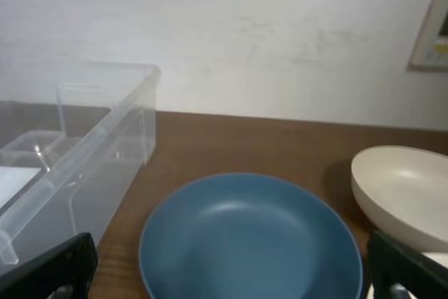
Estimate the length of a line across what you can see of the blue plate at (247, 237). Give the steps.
Physical span ≈ 20.1 cm
Opposite edges: (141, 235), (353, 235)
Apparent span = 353 - 141 = 212 px
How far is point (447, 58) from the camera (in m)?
0.531
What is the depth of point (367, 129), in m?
0.595
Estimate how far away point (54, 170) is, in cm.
18.3
